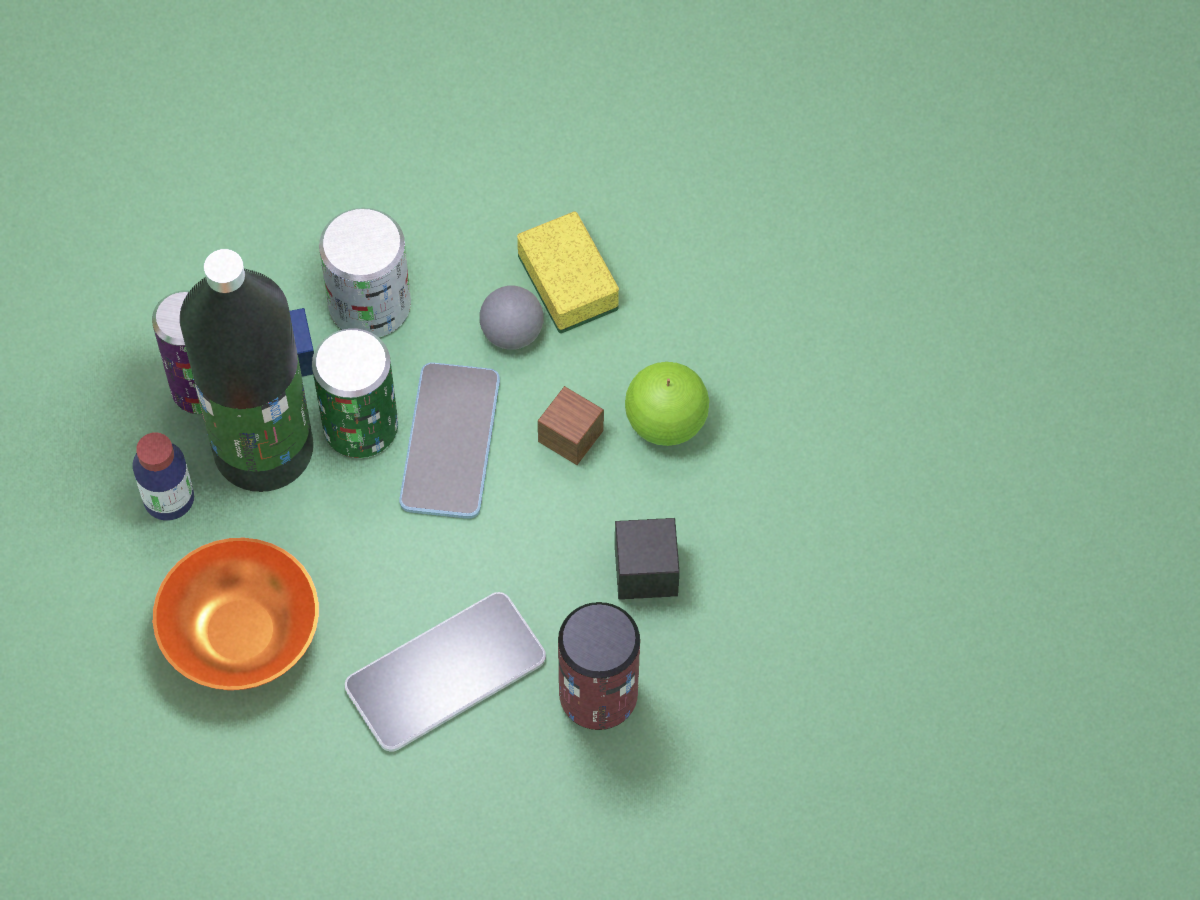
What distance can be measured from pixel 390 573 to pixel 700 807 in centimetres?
33.6

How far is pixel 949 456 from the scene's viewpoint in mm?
2518

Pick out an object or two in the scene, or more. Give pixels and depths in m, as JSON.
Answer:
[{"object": "cube", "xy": [646, 558], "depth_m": 2.416}, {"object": "block", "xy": [570, 425], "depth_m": 2.483}]

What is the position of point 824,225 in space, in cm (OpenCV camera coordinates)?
(20.4, -20.4, 262.4)

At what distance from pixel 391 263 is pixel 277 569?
11.03 inches

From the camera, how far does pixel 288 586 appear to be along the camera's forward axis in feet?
8.007

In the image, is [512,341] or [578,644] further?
[512,341]

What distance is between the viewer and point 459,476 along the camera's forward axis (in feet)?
8.195

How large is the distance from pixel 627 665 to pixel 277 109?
697mm

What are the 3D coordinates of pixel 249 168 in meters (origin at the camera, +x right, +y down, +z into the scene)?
(-0.322, -0.259, 2.648)

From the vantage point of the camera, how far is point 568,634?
2308 mm

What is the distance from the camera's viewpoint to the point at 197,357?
230.4 cm

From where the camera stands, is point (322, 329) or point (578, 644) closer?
point (578, 644)

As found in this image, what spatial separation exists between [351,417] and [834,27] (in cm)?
63.6

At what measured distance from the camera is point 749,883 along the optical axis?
7.683 feet

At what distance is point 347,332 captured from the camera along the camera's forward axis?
2431 millimetres

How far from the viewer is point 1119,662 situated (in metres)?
2.431
